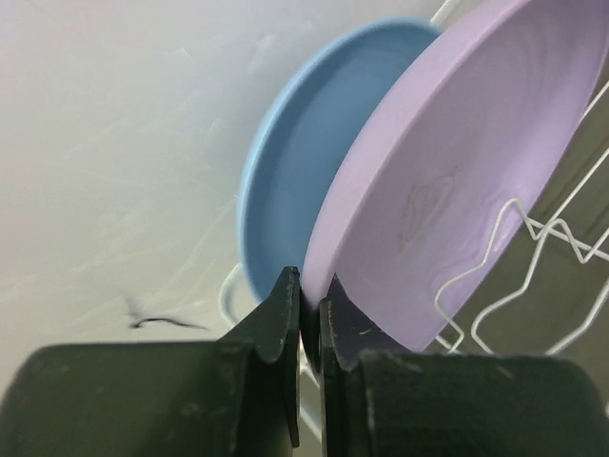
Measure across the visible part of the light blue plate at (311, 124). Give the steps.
Actual size ≈ 13.1 cm
Edge pixels: (242, 262), (383, 21)
Size in pixels = sqrt((383 - 242)^2 + (262 - 21)^2) = 279 px
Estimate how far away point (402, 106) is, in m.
0.095
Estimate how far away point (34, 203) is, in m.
0.183
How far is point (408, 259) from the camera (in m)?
0.188
